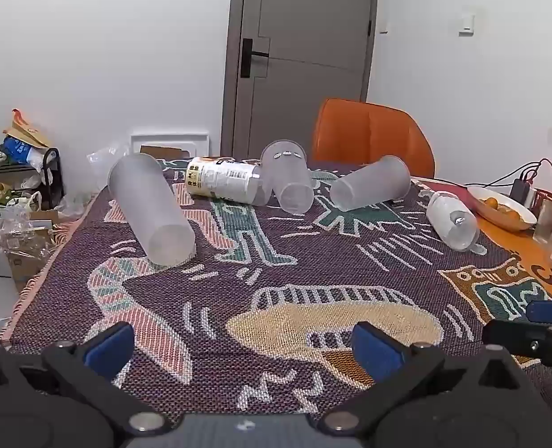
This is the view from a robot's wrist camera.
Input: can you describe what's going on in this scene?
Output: several frosted plastic cups or tubes and a couple of labelled containers are lying on a table covered with a colourful woven cloth. behind it there's an orange chair, a closed door and white walls, with a bowl of orange fruit off to the right. parts of a black gripper with blue pads show along the bottom edge.
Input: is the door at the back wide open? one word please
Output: no
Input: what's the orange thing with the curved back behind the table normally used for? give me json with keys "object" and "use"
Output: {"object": "chair", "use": "sitting on"}
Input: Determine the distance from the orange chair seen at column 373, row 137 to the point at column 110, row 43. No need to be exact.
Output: 5 feet
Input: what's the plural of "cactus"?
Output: cacti or cactuses
